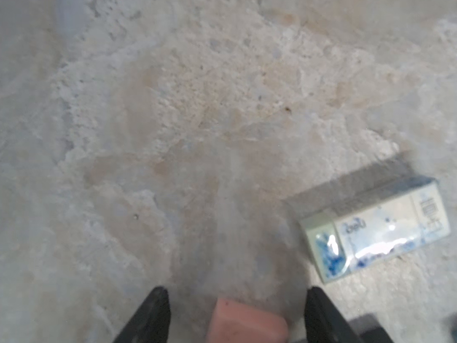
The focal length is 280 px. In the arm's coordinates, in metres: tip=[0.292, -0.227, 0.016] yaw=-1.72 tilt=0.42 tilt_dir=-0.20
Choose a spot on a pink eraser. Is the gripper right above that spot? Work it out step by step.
Pink eraser: pixel (245, 341)
Where the gripper would land: (239, 297)
Gap right in the image ≈ 0.001 m
Gap up in the image ≈ -0.010 m
Image right, in the arm's axes = (cos(yaw), sin(yaw)) = (cos(-1.72), sin(-1.72)) = (-0.149, -0.989)
Image up, in the arm's axes = (-sin(yaw), cos(yaw)) = (0.989, -0.149)
Move = gap right × image right + gap up × image up = 0.001 × (-0.149, -0.989) + (-0.010) × (0.989, -0.149) = (-0.010, 0.001) m
Target = tip + move = (0.292, -0.227) + (-0.010, 0.001) = (0.282, -0.226) m
Distance to move = √((-0.010)² + 0.001²) = 0.010 m
Lined up (within 0.02 m)? 0.010 < 0.02, so yes
